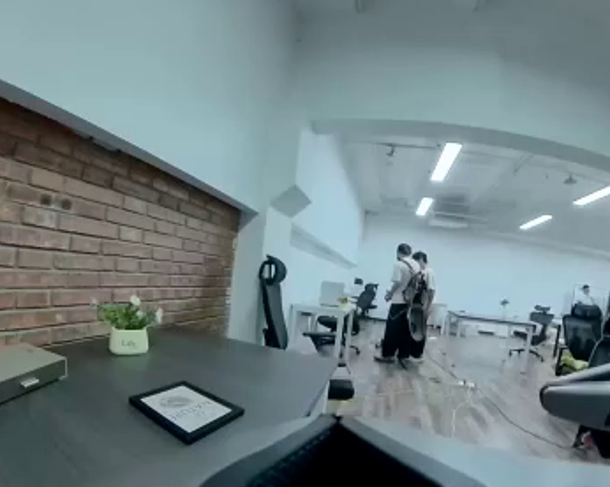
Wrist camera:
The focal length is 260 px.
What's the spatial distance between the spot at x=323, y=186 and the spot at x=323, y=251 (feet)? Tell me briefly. It's about 3.2 feet.
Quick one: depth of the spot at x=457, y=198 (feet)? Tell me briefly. 15.4 feet.
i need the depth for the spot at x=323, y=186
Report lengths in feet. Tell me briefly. It's roughly 9.6 feet from the lens.
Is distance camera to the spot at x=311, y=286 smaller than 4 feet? no
